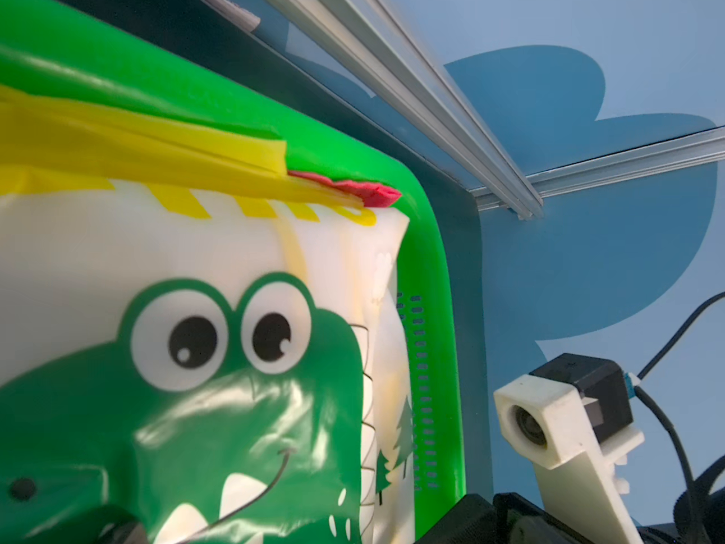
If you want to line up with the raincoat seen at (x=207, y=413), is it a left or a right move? left
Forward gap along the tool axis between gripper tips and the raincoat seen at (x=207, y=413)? 1.7 cm
